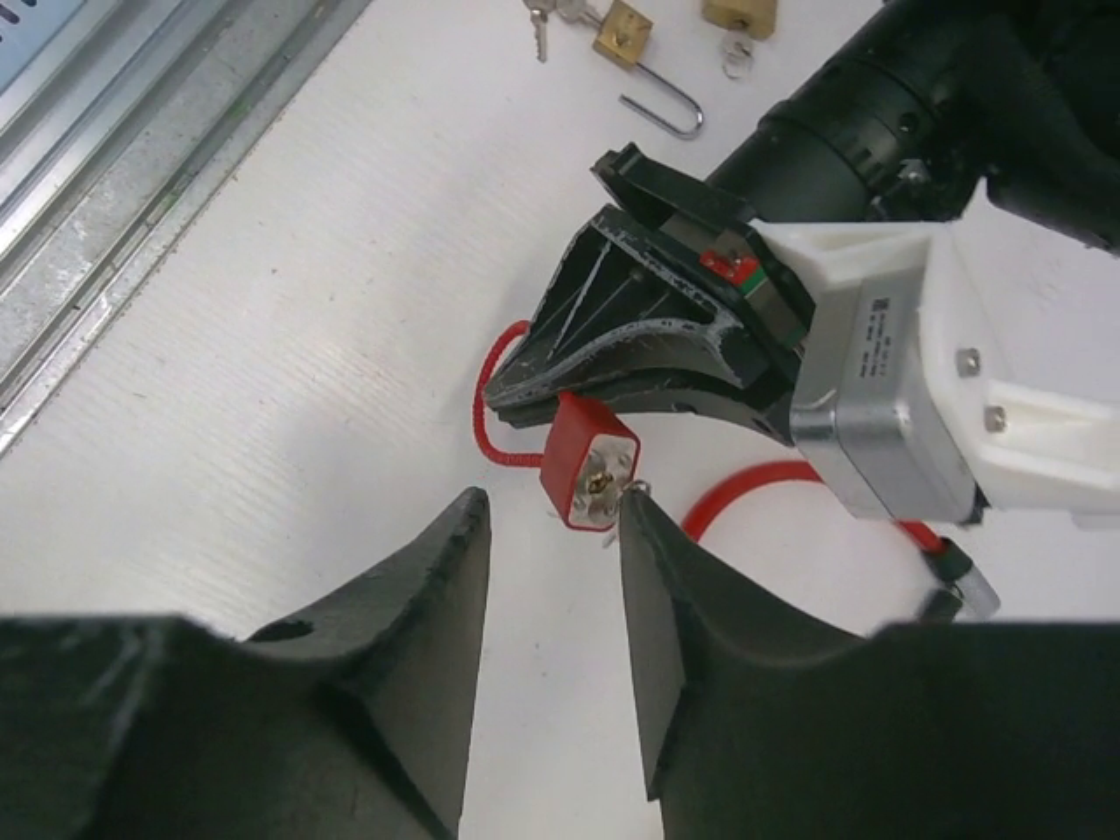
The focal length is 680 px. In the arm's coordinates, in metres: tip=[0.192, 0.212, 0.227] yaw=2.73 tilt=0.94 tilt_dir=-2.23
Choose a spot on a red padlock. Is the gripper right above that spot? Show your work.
Red padlock: pixel (588, 468)
Spot straight below the gripper: (427, 467)
Gap right in the image ≈ 0.025 m
Gap up in the image ≈ 0.005 m
Image right, in the arm's axes = (cos(yaw), sin(yaw)) = (cos(2.73), sin(2.73)) = (-0.916, 0.400)
Image up, in the arm's axes = (-sin(yaw), cos(yaw)) = (-0.400, -0.916)
Move = gap right × image right + gap up × image up = 0.025 × (-0.916, 0.400) + 0.005 × (-0.400, -0.916) = (-0.025, 0.005) m
New position = tip + move = (0.192, 0.212) + (-0.025, 0.005) = (0.167, 0.217) m
Distance to move = √((-0.025)² + 0.005²) = 0.025 m
Lined up (within 0.02 m)? 0.025 ≥ 0.02, so no
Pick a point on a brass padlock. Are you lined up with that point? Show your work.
Brass padlock: pixel (756, 25)
Spot straight below the gripper: (427, 467)
Gap right in the image ≈ 0.193 m
Gap up in the image ≈ 0.268 m
Image right, in the arm's axes = (cos(yaw), sin(yaw)) = (cos(2.73), sin(2.73)) = (-0.916, 0.400)
Image up, in the arm's axes = (-sin(yaw), cos(yaw)) = (-0.400, -0.916)
Move = gap right × image right + gap up × image up = 0.193 × (-0.916, 0.400) + 0.268 × (-0.400, -0.916) = (-0.284, -0.168) m
New position = tip + move = (0.192, 0.212) + (-0.284, -0.168) = (-0.092, 0.044) m
Distance to move = √((-0.284)² + (-0.168)²) = 0.330 m
Lined up (within 0.02 m)? 0.330 ≥ 0.02, so no
